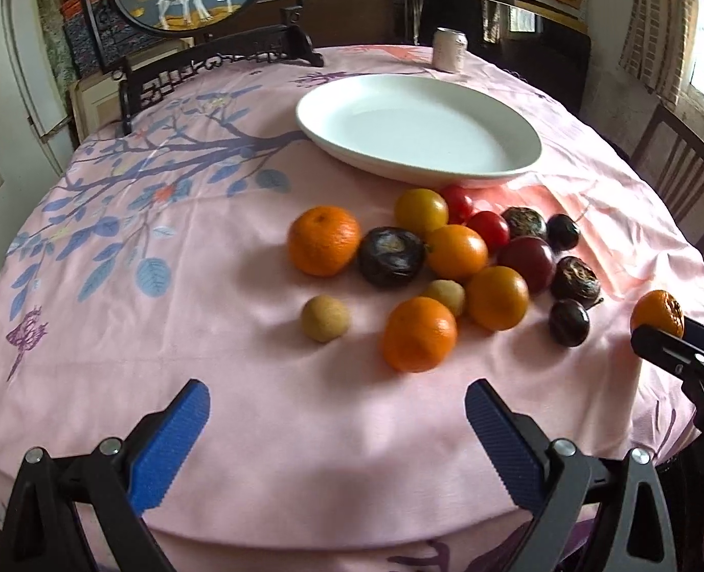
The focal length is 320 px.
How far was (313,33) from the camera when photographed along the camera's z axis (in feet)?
3.03

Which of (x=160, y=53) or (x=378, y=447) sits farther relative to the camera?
(x=160, y=53)

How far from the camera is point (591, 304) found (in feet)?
0.56

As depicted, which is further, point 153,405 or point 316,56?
point 316,56

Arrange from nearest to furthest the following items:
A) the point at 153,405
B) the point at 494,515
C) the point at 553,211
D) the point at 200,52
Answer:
the point at 494,515 < the point at 153,405 < the point at 553,211 < the point at 200,52

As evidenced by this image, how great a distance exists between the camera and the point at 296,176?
0.843ft

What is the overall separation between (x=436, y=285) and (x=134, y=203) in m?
0.29

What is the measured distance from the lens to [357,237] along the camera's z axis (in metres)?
0.18

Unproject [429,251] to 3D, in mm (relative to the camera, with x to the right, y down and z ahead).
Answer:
(45, -20, 176)

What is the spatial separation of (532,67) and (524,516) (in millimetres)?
2190

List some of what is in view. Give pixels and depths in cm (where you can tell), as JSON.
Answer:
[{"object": "empty white plate", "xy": [417, 126], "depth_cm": 30.7}, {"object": "orange", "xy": [656, 313]}, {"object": "pink desk", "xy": [182, 325], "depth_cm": 17.0}]

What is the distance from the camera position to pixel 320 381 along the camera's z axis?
0.15 metres

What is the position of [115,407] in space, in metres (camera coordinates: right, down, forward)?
(-0.137, 0.071, 0.134)

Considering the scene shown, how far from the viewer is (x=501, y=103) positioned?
30.9 centimetres

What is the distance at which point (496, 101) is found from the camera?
313 mm

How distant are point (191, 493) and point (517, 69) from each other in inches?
96.17

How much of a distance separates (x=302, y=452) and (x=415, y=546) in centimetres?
6.8

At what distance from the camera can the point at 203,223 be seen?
22.4 cm
